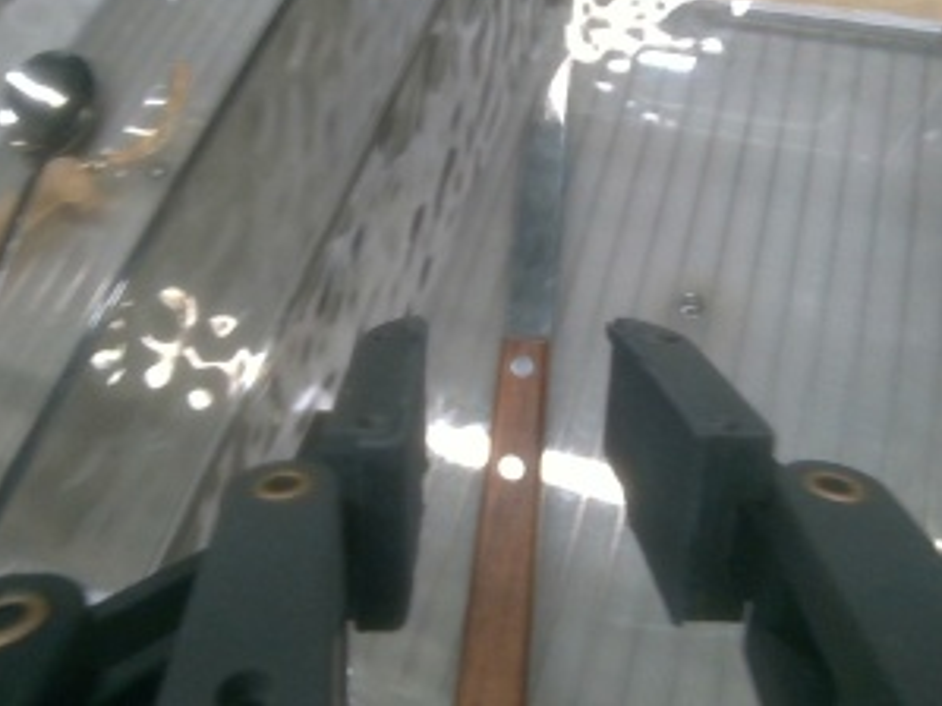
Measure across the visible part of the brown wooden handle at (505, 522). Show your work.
True size ~ 1.5 cm
Endpoints: (481, 521), (538, 525)
Apparent size = sqrt((538 - 481)**2 + (525 - 521)**2) = 57 px
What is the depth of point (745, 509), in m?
0.072
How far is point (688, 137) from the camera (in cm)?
22.3
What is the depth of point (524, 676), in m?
0.160
